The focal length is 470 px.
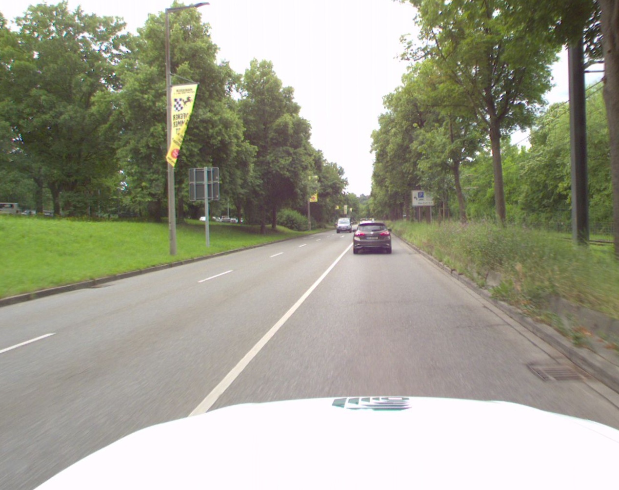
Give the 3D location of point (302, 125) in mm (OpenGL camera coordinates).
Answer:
(-424, 11360, -45364)

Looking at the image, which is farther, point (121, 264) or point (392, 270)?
point (121, 264)

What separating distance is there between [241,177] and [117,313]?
3487 cm

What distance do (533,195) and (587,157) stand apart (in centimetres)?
4721

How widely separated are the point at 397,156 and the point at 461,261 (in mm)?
26271

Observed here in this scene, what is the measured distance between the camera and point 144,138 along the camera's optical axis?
32.7m

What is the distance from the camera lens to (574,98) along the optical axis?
12291mm

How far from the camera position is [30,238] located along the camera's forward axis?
19313mm

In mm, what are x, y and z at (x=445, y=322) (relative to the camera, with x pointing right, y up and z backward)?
(2021, -1119, -6818)

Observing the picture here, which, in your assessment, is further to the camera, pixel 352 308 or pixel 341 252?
pixel 341 252

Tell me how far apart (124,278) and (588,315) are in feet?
45.0

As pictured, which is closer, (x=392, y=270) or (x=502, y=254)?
(x=502, y=254)

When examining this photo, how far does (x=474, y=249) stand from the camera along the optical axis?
1142cm

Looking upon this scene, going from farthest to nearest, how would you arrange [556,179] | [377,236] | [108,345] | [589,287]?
[556,179], [377,236], [108,345], [589,287]

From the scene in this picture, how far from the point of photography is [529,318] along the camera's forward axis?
6.28m

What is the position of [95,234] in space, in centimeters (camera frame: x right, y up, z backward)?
(-954, 53, -2286)

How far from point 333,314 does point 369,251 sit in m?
14.9

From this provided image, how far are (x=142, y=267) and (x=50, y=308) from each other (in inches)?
284

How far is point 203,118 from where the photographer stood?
34.0 metres

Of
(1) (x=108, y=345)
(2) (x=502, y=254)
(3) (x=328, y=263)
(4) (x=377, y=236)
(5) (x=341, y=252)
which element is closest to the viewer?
(1) (x=108, y=345)

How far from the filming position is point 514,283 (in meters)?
7.78

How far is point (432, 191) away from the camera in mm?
36335

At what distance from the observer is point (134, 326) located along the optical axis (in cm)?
761
